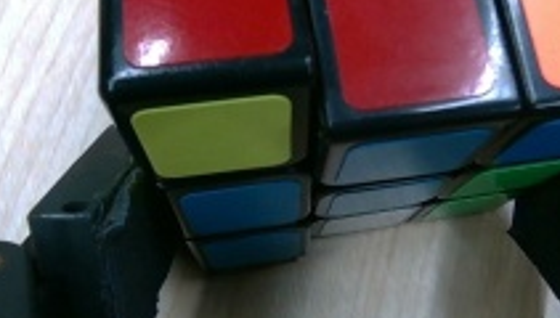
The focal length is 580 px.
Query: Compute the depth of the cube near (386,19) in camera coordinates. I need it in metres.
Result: About 0.055 m
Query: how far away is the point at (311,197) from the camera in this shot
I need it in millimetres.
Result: About 74 mm
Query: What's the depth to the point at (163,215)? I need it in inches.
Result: About 3.3 in
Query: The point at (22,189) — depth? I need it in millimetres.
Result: About 110 mm
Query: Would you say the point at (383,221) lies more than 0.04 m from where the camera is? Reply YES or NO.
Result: YES
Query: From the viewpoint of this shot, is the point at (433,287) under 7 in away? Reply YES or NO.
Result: YES
